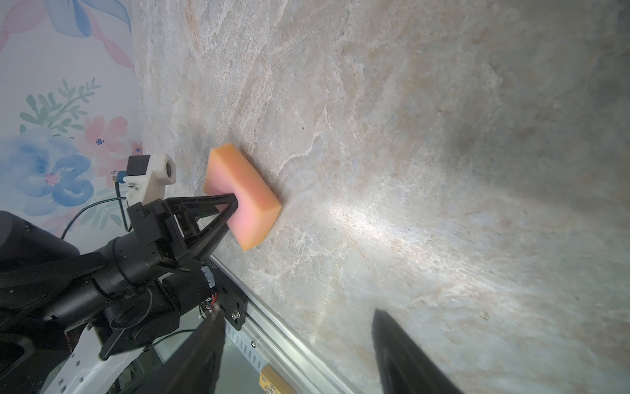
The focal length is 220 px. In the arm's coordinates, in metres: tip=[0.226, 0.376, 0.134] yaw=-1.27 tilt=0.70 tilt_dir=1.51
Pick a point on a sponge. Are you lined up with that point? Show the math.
Sponge: pixel (253, 201)
Spot straight below the gripper: (383, 233)
Error right in the picture ≈ -0.128 m
Error up in the picture ≈ 0.012 m
Picture right, in the arm's axes = (cos(yaw), sin(yaw)) = (cos(-1.27), sin(-1.27)) = (0.296, -0.955)
Picture up, in the arm's axes = (-sin(yaw), cos(yaw)) = (0.955, 0.296)
Move = error right * picture right + error up * picture up = -0.128 * (0.296, -0.955) + 0.012 * (0.955, 0.296) = (-0.026, 0.126) m
Goal = tip + move = (0.226, 0.376) + (-0.026, 0.126) = (0.200, 0.502) m
Distance to move = sqrt((-0.026)^2 + 0.126^2) = 0.129 m
Lined up (within 0.02 m)? 0.129 >= 0.02, so no
